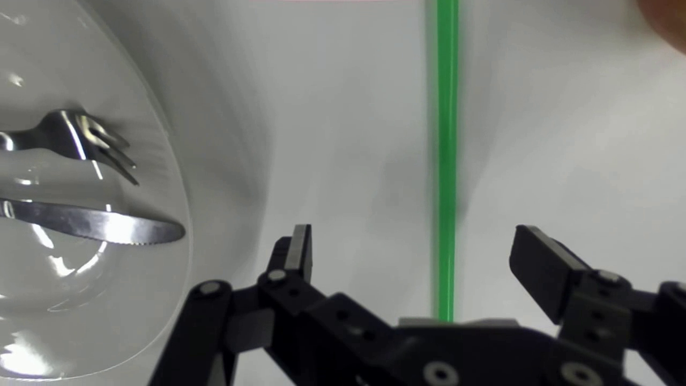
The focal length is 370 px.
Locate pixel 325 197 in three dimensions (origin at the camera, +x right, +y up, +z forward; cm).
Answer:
(-0.6, -0.2, 18.1)

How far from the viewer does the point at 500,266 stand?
0.623 ft

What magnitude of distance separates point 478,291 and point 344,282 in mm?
73

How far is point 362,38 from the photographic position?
0.490 feet

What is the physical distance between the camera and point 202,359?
80mm

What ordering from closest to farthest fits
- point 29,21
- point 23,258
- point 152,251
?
point 29,21, point 152,251, point 23,258

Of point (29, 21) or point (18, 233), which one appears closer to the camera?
point (29, 21)

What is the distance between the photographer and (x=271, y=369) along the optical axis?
0.779ft

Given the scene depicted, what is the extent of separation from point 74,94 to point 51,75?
1.2 centimetres

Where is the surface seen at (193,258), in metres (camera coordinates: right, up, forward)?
(-0.079, -0.037, 0.203)

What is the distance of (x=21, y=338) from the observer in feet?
0.725

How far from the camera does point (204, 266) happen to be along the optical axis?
0.670 feet

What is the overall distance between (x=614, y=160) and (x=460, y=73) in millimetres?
81

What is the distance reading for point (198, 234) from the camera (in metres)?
0.195

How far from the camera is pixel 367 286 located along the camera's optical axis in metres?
0.202

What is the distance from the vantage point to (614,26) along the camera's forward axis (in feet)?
0.462

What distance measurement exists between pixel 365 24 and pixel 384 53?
1.3cm

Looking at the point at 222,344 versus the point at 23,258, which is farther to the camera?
the point at 23,258

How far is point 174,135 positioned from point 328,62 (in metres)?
0.080

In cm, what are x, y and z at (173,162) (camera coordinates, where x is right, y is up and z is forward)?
(-6.9, 1.3, 15.6)

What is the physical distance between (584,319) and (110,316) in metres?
0.223

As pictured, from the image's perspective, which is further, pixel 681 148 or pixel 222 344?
pixel 681 148

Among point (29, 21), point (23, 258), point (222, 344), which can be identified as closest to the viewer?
point (222, 344)
